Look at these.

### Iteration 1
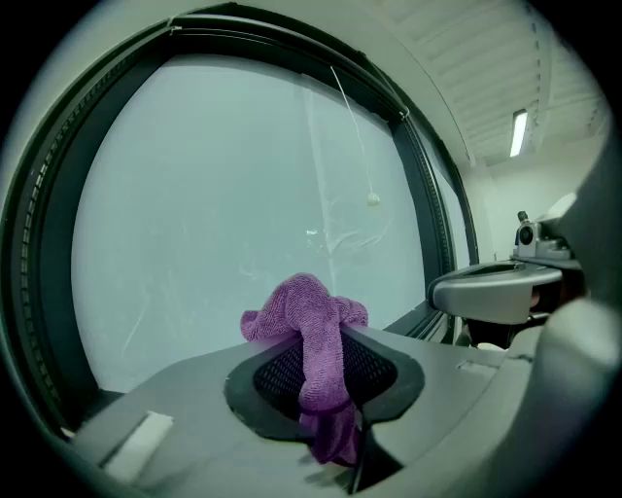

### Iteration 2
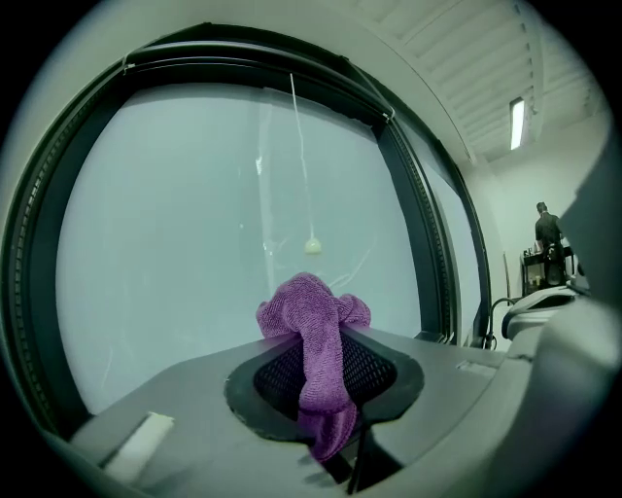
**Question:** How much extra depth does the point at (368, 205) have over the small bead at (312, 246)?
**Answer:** ~85 mm

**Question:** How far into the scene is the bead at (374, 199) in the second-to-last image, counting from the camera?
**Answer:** ~317 mm

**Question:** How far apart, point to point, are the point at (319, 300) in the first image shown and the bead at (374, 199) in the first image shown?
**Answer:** ~301 mm

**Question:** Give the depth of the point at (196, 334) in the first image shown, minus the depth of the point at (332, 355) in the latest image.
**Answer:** 44 mm

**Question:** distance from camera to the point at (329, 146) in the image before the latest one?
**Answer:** ~270 mm

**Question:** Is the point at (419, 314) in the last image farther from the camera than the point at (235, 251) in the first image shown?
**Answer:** Yes

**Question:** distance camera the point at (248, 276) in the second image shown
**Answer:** ~183 mm

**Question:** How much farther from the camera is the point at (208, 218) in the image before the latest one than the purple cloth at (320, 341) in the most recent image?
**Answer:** 68 mm

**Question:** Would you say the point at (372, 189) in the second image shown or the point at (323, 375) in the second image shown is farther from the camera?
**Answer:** The point at (372, 189) in the second image shown

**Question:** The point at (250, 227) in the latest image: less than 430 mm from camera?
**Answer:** Yes

